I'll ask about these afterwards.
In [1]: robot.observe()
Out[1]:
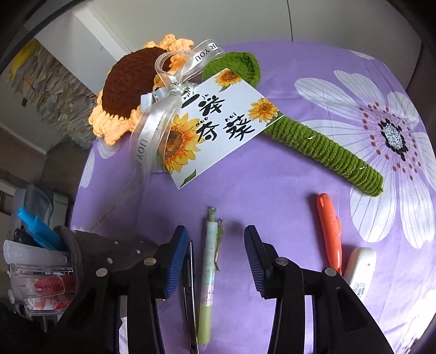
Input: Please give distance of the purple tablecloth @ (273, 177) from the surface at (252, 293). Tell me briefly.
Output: I'd say 9.8 cm.
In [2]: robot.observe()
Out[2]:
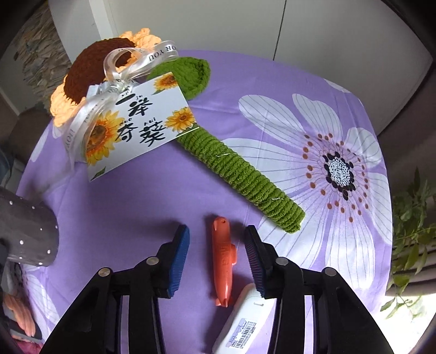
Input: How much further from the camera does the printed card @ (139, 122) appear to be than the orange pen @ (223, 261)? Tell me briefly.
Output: Depth difference is 2.2 cm.
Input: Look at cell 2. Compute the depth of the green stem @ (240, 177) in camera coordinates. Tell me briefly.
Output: It's roughly 11.8 cm from the lens.
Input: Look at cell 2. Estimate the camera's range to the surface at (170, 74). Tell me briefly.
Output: Roughly 14.2 cm.
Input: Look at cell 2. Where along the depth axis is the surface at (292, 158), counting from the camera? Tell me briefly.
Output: Estimated at 14.8 cm.
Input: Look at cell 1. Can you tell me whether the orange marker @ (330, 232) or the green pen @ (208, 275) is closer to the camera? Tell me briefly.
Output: Should be the orange marker.
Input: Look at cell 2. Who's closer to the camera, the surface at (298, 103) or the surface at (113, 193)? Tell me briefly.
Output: The surface at (113, 193) is the nearer one.
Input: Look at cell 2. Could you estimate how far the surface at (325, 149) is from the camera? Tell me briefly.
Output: Maybe 15.2 cm.
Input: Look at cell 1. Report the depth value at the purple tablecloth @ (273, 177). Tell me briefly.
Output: About 13.7 cm.
